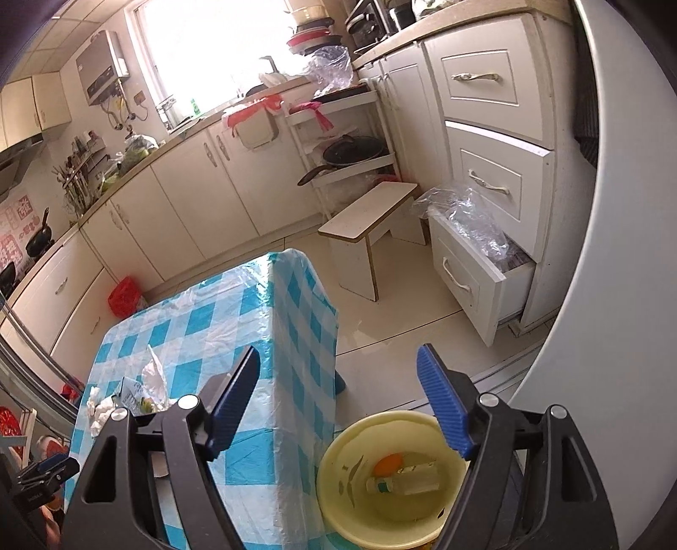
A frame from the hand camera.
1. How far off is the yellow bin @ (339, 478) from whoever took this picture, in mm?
about 340mm
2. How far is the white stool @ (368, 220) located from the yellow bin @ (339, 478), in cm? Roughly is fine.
about 67cm
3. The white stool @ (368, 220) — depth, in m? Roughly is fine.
about 0.76m
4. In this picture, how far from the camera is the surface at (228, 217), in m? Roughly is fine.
about 1.25m
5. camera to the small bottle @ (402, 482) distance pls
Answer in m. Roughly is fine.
about 0.40m
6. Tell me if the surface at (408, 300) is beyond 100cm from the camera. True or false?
false
